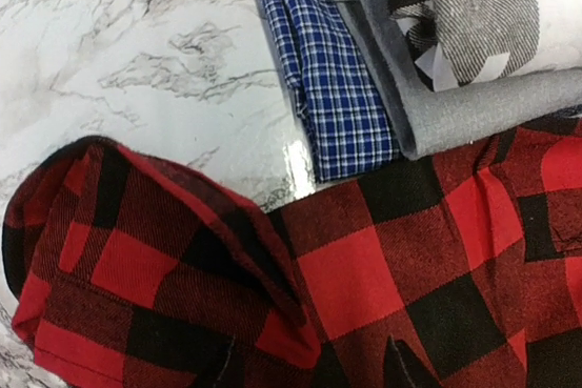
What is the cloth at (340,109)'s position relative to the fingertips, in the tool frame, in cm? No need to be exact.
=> Right by 1 cm, then up by 5 cm, then forward by 7 cm
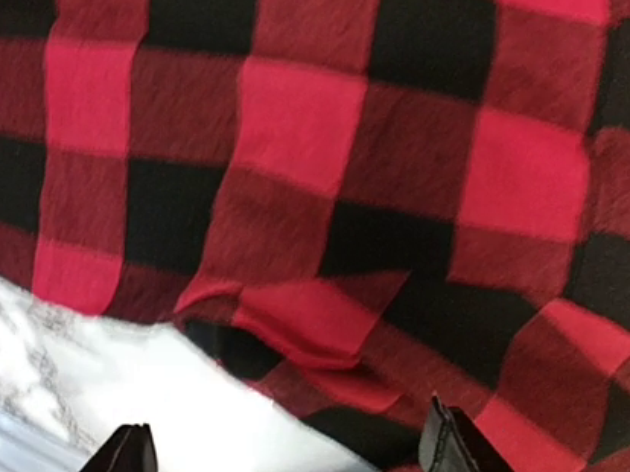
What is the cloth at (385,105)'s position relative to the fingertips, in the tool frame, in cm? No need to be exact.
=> Right by 4 cm, then up by 4 cm, then forward by 10 cm
